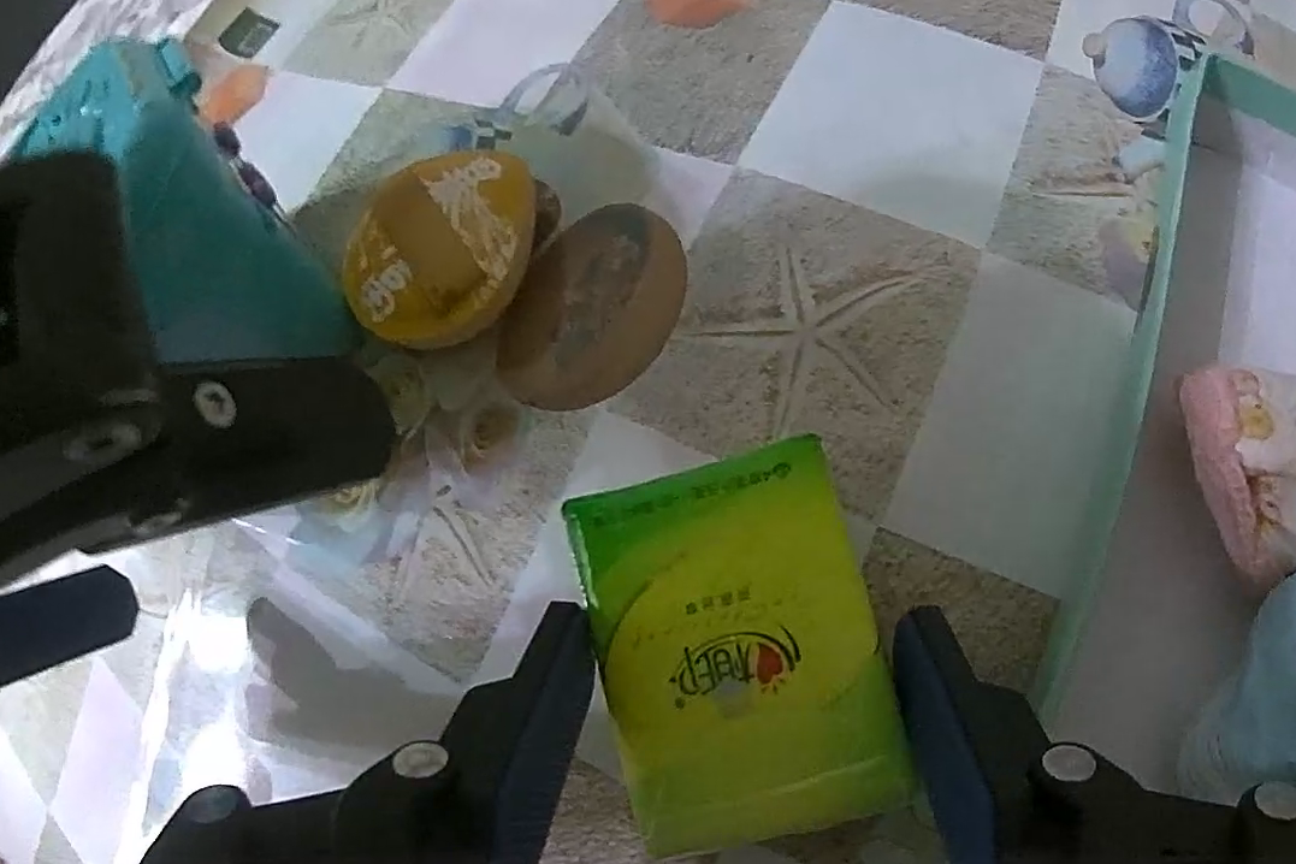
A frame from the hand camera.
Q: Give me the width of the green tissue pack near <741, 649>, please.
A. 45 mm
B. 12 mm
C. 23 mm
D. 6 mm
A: A.
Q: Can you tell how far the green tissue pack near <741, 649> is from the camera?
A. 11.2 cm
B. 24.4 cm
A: A.
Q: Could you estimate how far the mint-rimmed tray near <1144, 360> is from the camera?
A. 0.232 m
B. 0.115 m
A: B.
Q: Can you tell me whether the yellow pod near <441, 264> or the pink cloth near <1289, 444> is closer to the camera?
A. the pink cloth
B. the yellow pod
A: A.
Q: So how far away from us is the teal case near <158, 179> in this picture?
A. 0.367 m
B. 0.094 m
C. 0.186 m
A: B.
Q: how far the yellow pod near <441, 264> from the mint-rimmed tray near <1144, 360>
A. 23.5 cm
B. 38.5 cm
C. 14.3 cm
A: C.
